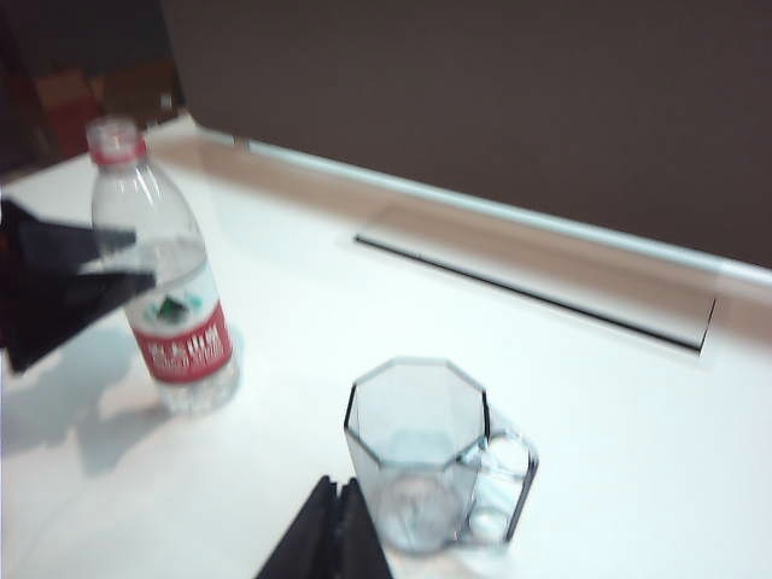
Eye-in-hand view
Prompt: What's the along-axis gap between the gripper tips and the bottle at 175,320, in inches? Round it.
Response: Estimated 10 in.

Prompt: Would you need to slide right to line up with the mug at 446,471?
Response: yes

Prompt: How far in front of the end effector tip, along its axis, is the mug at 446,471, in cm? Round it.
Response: Looks like 12 cm.

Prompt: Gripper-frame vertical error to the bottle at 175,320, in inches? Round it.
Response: Go 5 in down.

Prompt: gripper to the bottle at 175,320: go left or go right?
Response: Should be left.

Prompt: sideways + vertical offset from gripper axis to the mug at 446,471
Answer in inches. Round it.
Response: You'd move 1 in right and 5 in down.

